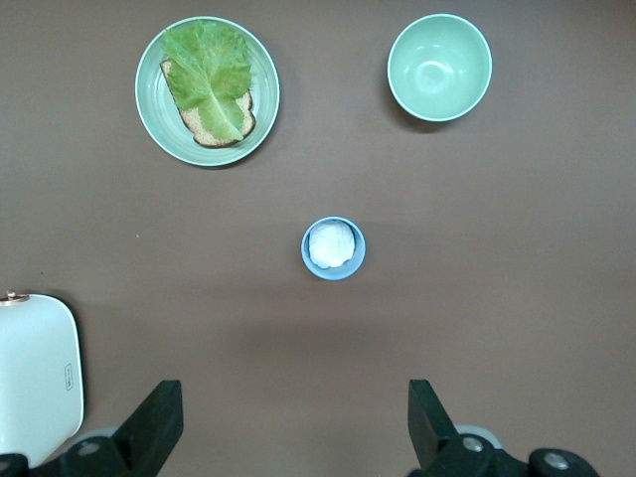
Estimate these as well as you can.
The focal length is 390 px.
### Report the depth value at pixel (271,394). [m] Round it.
0.61 m

### Please compute the straight-line distance between pixel (480,83) and the toaster at (38,378). [m] Round it.
0.70 m

### What depth would a depth sensor at the camera report for the toaster at (38,378) (m)? Round it.
0.50 m

